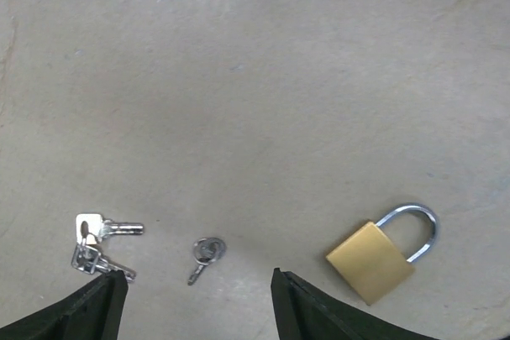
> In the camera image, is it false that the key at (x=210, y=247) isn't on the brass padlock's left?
yes
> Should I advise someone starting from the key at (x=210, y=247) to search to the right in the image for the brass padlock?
yes
